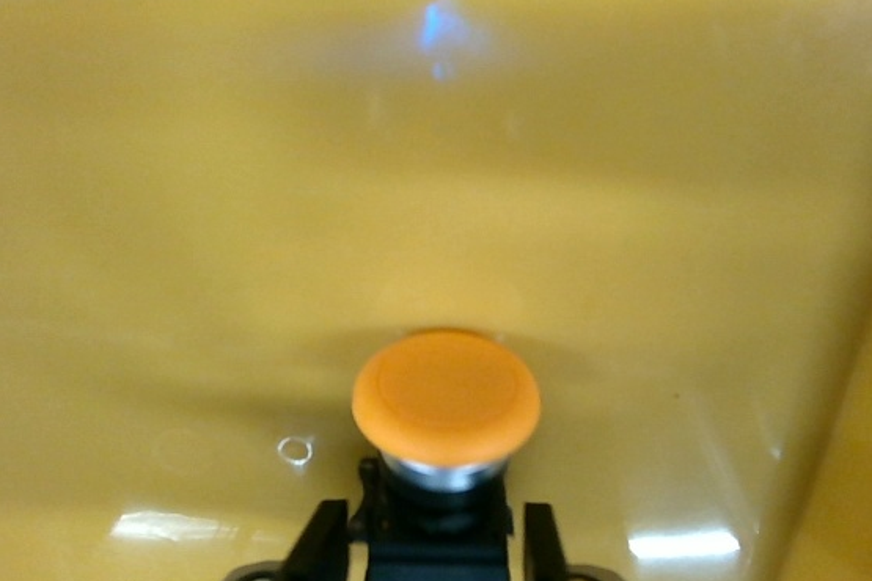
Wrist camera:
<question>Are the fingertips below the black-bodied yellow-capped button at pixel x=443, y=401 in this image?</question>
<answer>yes</answer>
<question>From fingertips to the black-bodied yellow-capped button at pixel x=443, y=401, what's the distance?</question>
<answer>5.7 cm</answer>
